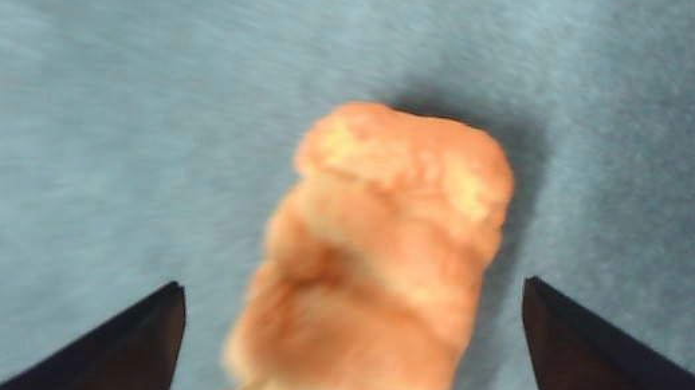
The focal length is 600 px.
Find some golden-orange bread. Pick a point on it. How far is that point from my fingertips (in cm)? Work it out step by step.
Where the fingertips would meet: at (357, 300), depth: about 12.3 cm
Golden-orange bread: at (349, 338), depth: about 13.6 cm
Forward = object depth - fingertip depth = 13.6 - 12.3 = 1.3 cm
Right of the fingertips: about -0.2 cm
Down from the fingertips: about 1.2 cm
Total distance = sqrt(forward^2 + right^2 + down^2) = sqrt(1.3^2 + (-0.2)^2 + 1.2^2) = 1.8 cm
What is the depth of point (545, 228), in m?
0.170
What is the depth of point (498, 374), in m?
0.167
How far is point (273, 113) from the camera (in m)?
0.191
